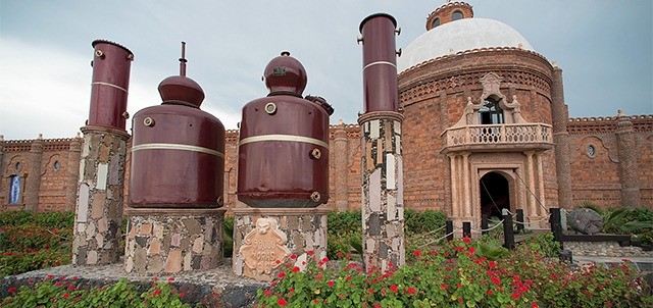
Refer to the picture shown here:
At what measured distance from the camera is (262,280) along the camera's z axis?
185 inches

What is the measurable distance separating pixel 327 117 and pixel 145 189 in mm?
3276

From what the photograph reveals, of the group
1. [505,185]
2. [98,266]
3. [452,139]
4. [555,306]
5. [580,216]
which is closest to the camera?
[555,306]

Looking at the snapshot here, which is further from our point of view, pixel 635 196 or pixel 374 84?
pixel 635 196

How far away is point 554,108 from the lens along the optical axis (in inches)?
563

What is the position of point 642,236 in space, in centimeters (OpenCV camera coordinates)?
(943, 245, 941)

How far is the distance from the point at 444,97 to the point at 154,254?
12159 mm

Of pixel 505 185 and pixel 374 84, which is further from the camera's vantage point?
pixel 505 185

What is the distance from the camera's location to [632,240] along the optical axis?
30.0 ft

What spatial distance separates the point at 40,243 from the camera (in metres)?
9.69

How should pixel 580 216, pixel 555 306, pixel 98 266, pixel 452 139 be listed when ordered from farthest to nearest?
pixel 452 139 > pixel 580 216 > pixel 98 266 > pixel 555 306

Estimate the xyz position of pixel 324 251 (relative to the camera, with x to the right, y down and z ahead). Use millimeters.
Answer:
(-25, 1589, 5141)

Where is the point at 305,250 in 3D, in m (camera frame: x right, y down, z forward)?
(-0.32, 1.48, 4.82)

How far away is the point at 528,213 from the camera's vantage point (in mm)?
12070

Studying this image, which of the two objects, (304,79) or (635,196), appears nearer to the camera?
(304,79)

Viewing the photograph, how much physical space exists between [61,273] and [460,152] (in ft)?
40.0

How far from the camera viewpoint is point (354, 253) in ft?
23.8

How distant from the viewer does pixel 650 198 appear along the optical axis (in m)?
14.4

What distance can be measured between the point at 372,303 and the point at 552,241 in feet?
25.8

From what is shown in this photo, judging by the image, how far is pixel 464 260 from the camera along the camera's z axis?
3.99 m

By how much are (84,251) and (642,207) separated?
2038cm

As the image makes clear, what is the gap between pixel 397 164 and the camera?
16.5 feet

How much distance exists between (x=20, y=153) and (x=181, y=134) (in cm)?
2233
